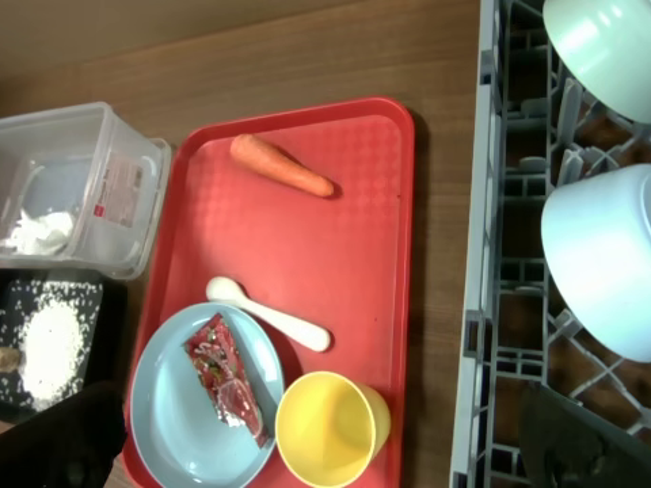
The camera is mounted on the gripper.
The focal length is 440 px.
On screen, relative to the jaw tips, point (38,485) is lower.
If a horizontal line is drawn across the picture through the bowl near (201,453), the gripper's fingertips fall above it.
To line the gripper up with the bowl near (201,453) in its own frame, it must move 29.6 cm down.
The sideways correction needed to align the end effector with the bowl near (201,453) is 11.6 cm to the left.
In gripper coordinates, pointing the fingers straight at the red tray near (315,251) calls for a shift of 0.5 cm to the left and 12.0 cm down.
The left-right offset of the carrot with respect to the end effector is 6.9 cm to the left.
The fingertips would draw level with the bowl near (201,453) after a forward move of 23.3 cm.
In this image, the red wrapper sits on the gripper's left.
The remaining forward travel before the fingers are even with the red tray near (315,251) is 32.6 cm.
